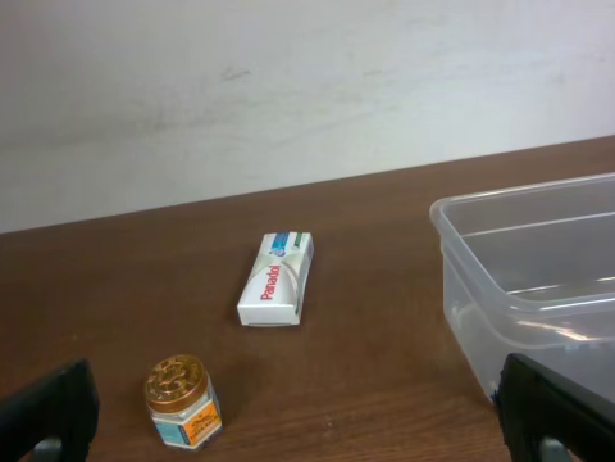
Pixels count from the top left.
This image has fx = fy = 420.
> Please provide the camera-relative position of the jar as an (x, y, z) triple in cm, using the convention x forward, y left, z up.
(24.8, 7.2, -10.0)
